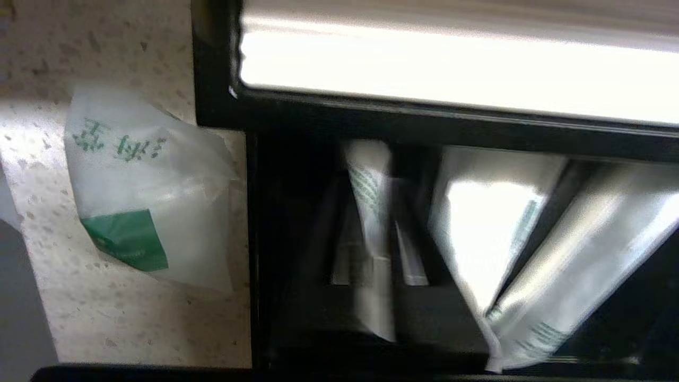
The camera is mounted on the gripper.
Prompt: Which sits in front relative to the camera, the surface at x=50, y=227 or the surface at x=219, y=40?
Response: The surface at x=219, y=40 is the nearer one.

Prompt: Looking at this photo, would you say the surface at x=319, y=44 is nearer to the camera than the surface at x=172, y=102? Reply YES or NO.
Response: YES

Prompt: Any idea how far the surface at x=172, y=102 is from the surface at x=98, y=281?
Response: That's roughly 9.4 centimetres.

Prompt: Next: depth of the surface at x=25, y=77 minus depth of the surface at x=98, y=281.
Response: Approximately -3.5 centimetres.

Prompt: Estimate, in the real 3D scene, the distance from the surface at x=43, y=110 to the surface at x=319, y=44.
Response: About 12.4 centimetres.

